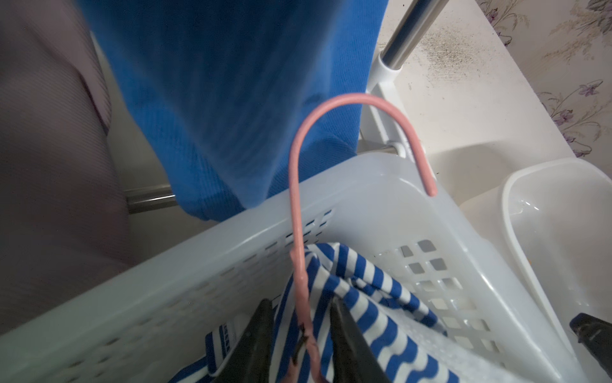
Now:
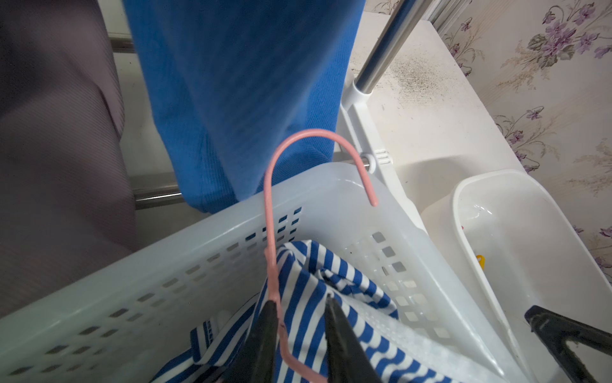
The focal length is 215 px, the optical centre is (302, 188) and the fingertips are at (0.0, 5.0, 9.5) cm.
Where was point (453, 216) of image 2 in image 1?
[502, 214]
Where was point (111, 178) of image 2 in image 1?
[97, 180]
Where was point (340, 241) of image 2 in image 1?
[375, 246]
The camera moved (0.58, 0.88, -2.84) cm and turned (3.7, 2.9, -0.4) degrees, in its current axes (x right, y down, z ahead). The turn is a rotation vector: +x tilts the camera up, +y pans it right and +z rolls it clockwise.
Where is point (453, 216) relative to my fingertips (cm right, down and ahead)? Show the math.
In image 1: (502, 214)
Lens distortion: small
Corrected for the turn = (502, 214) rotated by (-3.7, -2.9, 0.4) degrees = (484, 228)
Parallax in x = 484 − 453 = 31 px
Pixels from centre = 484 − 302 = 182 px
Depth = (focal length × move right − pixels from centre × move ahead) / parallax = (215 × 0.58 − 182 × (-2.84)) / 31 = (124.7 − (-516.88)) / 31 = 641.58 / 31 = 20.7 cm
Right of the camera ≈ 14.6 cm
Down from the camera ≈ 2.5 cm
From the fingertips = (right, down, depth) − fingertips = (14.6, 2.5, 20.7) − (0.0, 5.0, 9.5) = (14.6, -2.5, 11.2) cm
Would the fingertips close on that exact spot? no
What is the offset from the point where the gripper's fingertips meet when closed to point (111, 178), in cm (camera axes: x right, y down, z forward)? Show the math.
In image 1: (97, 180)
Lens distortion: small
Corrected for the turn = (97, 180) rotated by (-3.7, -2.9, 0.4) degrees = (75, 192)
Parallax in x = 75 − 111 = -36 px
Pixels from centre = 75 − 302 = -227 px
Depth = (focal length × move right − pixels from centre × move ahead) / parallax = (215 × 0.58 − (-227) × (-2.84)) / (-36) = (124.7 − 644.68) / (-36) = -519.98 / (-36) = 14.4 cm
Right of the camera = (x − centre x) × depth / focal length = (111 − 302) × 14.4 / 215 = -12.8 cm
Down from the camera = (y − centre y) × depth / focal length = (178 − 188) × 14.4 / 215 = -0.7 cm
From the fingertips = (right, down, depth) − fingertips = (-12.8, -0.7, 14.4) − (0.0, 5.0, 9.5) = (-12.8, -5.7, 4.9) cm
Would the fingertips close on that exact spot? no
